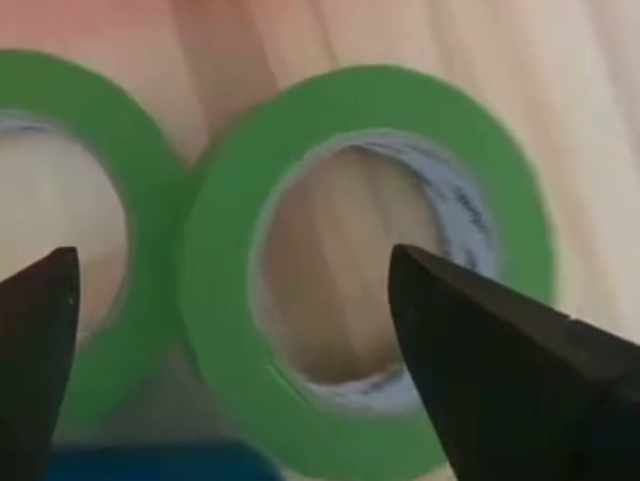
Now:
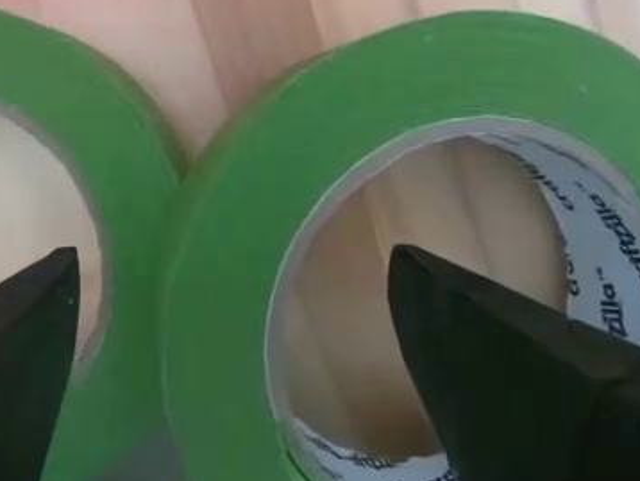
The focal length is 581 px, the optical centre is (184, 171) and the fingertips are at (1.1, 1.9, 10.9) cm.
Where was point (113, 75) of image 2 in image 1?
[135, 103]
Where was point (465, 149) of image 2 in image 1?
[371, 158]
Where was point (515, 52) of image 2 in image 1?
[396, 86]
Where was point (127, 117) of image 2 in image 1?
[148, 131]
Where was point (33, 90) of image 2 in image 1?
[82, 111]
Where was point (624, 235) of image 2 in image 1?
[472, 210]
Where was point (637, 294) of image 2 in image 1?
[484, 249]
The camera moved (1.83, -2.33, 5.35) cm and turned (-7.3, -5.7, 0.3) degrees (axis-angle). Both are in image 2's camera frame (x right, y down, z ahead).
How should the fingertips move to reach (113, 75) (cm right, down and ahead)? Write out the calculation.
In image 1: (135, 103)
Lens distortion: small
With the camera's turn undone = (135, 103) rotated by (7.3, 5.7, -0.3) degrees = (192, 27)
Disparity in x = 192 - 113 = 79 px
Pixels from centre = 192 - 184 = 8 px
Depth = (focal length * move right - pixels from centre * move ahead) / disparity = (581 * 1.83 - 8 * 5.35) / 79 = (1063.23 - 42.8) / 79 = 1020.43 / 79 = 12.9 cm
Right of the camera = (x - centre x) * depth / focal length = (113 - 184) * 12.9 / 581 = -1.6 cm
Down from the camera = (y - centre y) * depth / focal length = (75 - 171) * 12.9 / 581 = -2.1 cm
Offset = (right, down, depth) - fingertips = (-1.6, -2.1, 12.9) - (1.1, 1.9, 10.9) = (-2.7, -4.0, 2.0) cm
If I closed now, would that point be between the fingertips? no
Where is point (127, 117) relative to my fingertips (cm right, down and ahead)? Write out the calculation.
In image 1: (148, 131)
Lens distortion: small
With the camera's turn undone = (148, 131) rotated by (7.3, 5.7, -0.3) degrees = (205, 56)
Disparity in x = 205 - 127 = 78 px
Pixels from centre = 205 - 184 = 21 px
Depth = (focal length * move right - pixels from centre * move ahead) / disparity = (581 * 1.83 - 21 * 5.35) / 78 = (1063.23 - 112.35) / 78 = 950.88 / 78 = 12.2 cm
Right of the camera = (x - centre x) * depth / focal length = (127 - 184) * 12.2 / 581 = -1.2 cm
Down from the camera = (y - centre y) * depth / focal length = (117 - 171) * 12.2 / 581 = -1.1 cm
Offset = (right, down, depth) - fingertips = (-1.2, -1.1, 12.2) - (1.1, 1.9, 10.9) = (-2.3, -3.0, 1.3) cm
If I closed now, would that point be between the fingertips? no
